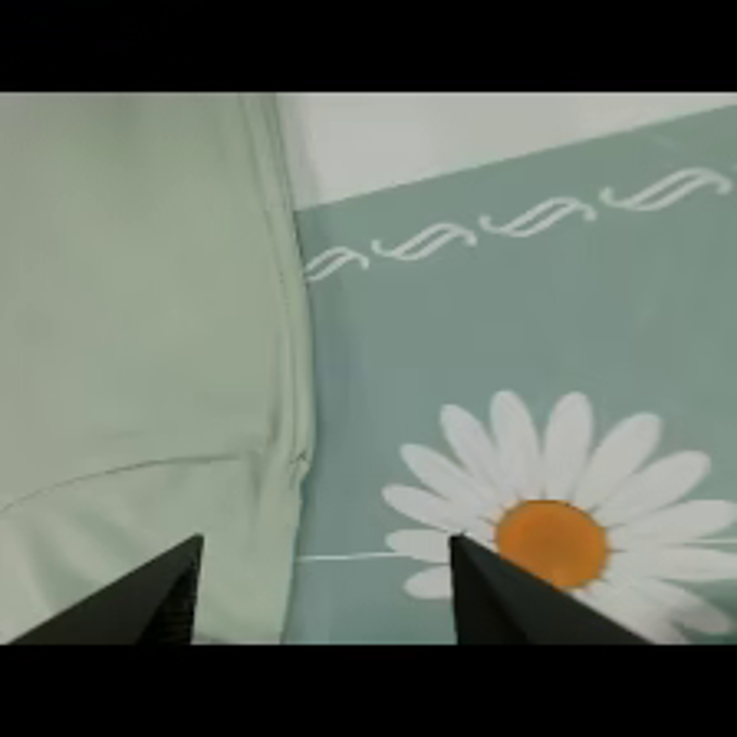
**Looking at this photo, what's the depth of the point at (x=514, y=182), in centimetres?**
23.7

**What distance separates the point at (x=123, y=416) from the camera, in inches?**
12.6

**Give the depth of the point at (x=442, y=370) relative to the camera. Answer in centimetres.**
26.9

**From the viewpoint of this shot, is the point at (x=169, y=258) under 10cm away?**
No

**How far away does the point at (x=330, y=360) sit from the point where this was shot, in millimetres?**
280

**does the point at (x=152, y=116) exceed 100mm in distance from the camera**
Yes

